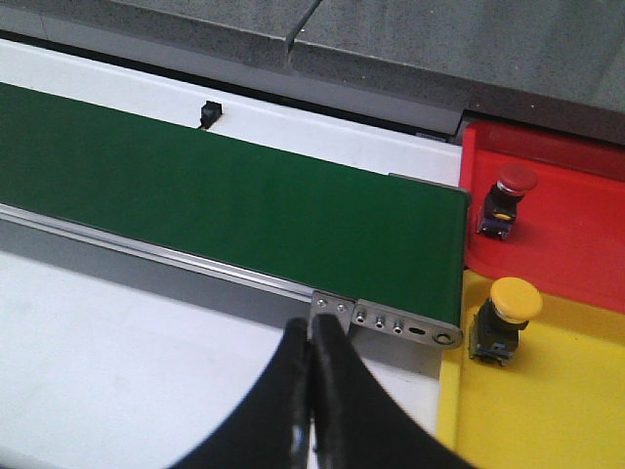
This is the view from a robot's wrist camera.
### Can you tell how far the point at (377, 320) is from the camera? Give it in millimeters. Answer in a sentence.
Along the camera's viewing axis, the point at (377, 320) is 358 mm out.

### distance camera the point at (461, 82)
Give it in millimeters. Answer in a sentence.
Measured from the camera, the point at (461, 82) is 550 mm away.

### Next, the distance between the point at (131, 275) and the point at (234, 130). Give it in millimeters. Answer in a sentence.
The direct distance between the point at (131, 275) and the point at (234, 130) works out to 239 mm.

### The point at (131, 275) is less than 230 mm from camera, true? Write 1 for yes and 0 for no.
0

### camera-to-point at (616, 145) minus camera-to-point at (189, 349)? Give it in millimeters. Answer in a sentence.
Taking the point at (189, 349) as the reference, the point at (616, 145) is farther away by 170 mm.

